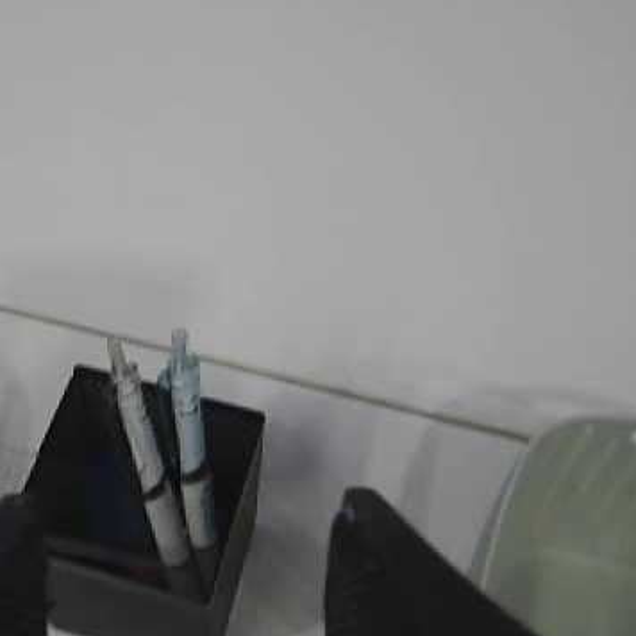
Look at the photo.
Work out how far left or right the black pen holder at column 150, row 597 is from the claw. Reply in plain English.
Roughly 0.8 cm to the left for the black pen holder at column 150, row 597.
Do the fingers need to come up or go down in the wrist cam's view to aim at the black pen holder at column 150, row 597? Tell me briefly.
In the picture, down.
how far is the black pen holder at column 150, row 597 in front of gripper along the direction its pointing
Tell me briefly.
12.3 cm from the fingertips.
